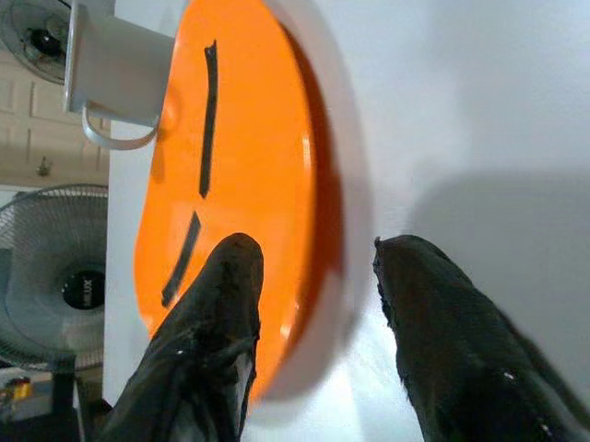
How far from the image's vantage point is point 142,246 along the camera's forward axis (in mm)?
300

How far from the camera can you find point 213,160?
21.4 cm

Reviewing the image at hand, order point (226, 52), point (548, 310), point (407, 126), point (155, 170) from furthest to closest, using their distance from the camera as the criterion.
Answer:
point (155, 170)
point (226, 52)
point (407, 126)
point (548, 310)

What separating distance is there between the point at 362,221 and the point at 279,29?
0.309 feet

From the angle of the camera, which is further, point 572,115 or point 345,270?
point 345,270

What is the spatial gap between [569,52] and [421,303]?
5.9 cm

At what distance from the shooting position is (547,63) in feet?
0.256

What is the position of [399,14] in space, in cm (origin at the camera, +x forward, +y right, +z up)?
(11.1, 3.1, 6.1)

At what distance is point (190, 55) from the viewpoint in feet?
0.792

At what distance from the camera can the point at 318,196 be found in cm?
12.6

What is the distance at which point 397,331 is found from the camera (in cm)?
8.3

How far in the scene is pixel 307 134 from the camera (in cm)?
13.0

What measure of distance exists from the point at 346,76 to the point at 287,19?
0.055 m

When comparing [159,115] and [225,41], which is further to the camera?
[159,115]

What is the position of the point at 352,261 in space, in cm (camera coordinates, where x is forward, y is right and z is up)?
(12.2, 1.9, -1.4)

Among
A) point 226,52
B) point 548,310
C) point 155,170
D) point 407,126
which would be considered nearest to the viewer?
point 548,310

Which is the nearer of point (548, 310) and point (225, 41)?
point (548, 310)

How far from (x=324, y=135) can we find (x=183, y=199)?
0.473 ft

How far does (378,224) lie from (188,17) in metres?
0.198

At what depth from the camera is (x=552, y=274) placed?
0.238ft

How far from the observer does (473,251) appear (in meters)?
0.085

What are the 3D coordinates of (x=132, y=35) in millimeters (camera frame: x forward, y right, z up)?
(291, -126, 144)

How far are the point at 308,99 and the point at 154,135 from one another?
0.675 ft
